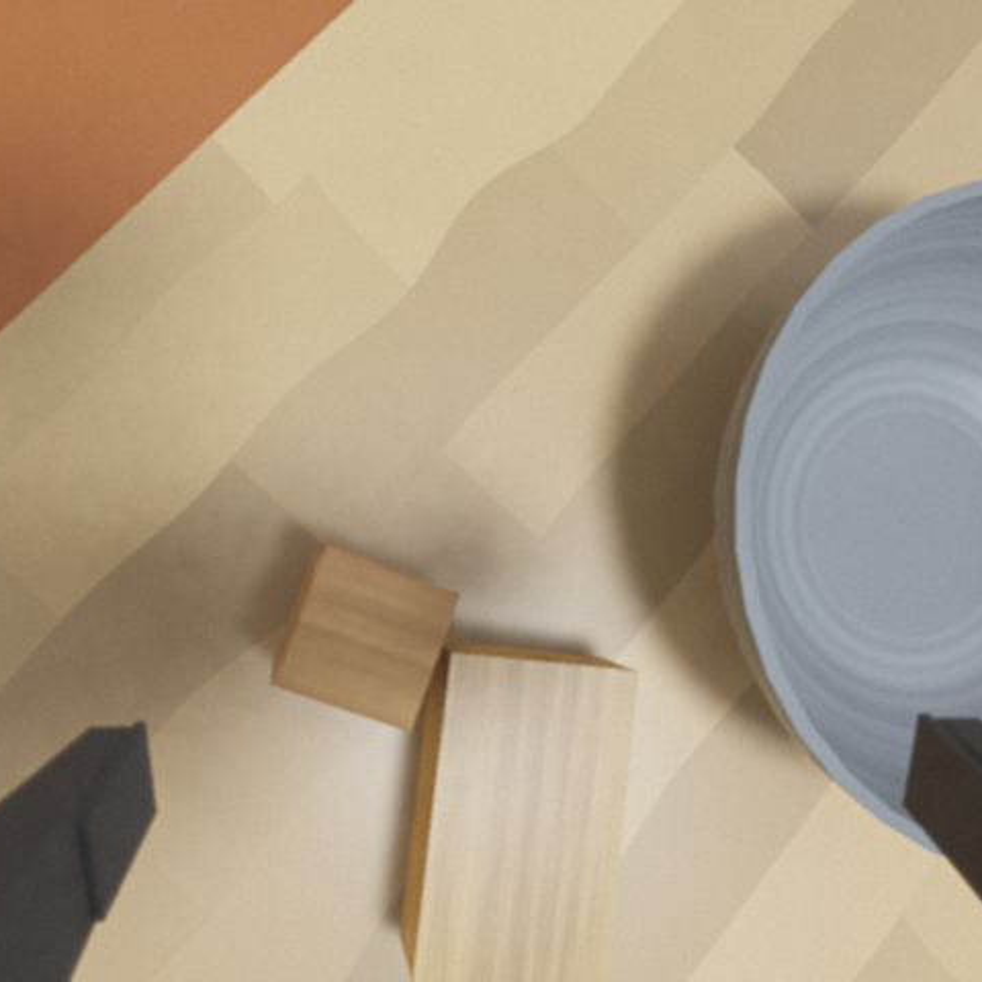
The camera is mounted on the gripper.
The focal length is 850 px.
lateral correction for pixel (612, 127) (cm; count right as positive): 3
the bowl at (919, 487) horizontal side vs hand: right
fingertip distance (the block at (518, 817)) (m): 0.08
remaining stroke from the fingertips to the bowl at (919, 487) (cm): 12
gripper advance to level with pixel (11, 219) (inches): 4
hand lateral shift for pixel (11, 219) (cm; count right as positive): -10
